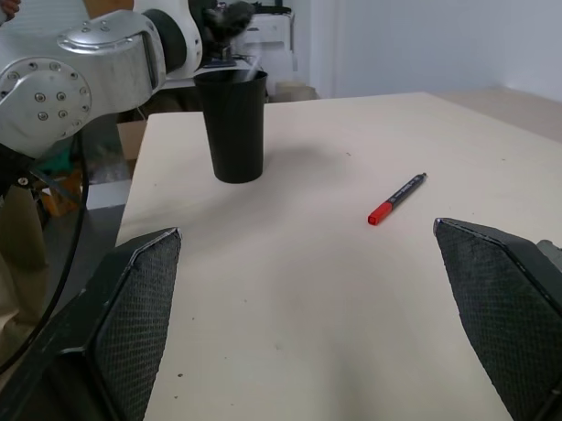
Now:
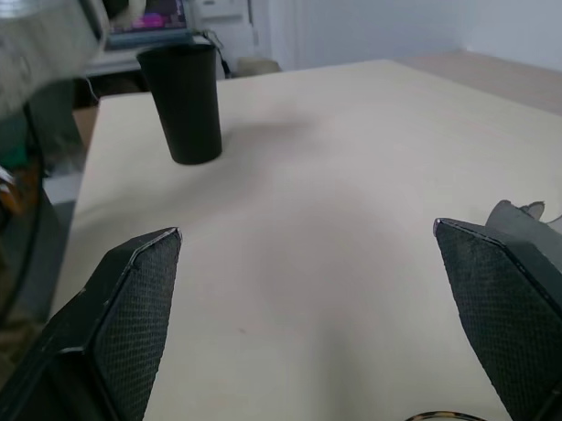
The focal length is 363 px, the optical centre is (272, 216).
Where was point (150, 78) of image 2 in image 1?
[204, 99]
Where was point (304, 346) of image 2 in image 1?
[339, 368]
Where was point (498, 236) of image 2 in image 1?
on the gripper
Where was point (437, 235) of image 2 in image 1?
on the gripper
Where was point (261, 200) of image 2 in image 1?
[299, 222]
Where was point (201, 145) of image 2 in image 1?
[244, 164]
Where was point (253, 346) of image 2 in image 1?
[289, 363]
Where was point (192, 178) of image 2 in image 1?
[233, 196]
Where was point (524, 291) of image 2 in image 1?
on the gripper
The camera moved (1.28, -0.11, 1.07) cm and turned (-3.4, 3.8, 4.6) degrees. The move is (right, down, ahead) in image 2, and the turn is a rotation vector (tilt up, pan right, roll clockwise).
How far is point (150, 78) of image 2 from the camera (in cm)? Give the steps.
Same point in image 1: (204, 99)
Lens distortion: small
Corrected for the turn = (204, 99) rotated by (3.4, -3.8, -4.6) degrees = (167, 80)
Parallax in x = 167 - 150 = 17 px
Pixels from centre = 167 - 272 = -105 px
Depth = (focal length * move right - pixels from centre * move ahead) / parallax = (363 * 1.28 - (-105) * 1.07) / 17 = (464.64 - (-112.35)) / 17 = 576.99 / 17 = 33.9 cm
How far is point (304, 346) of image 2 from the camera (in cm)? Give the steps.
Same point in image 1: (339, 368)
Lens distortion: small
Corrected for the turn = (339, 368) rotated by (3.4, -3.8, -4.6) degrees = (324, 337)
Parallax in x = 324 - 304 = 20 px
Pixels from centre = 324 - 272 = 52 px
Depth = (focal length * move right - pixels from centre * move ahead) / parallax = (363 * 1.28 - 52 * 1.07) / 20 = (464.64 - 55.64) / 20 = 409 / 20 = 20.4 cm
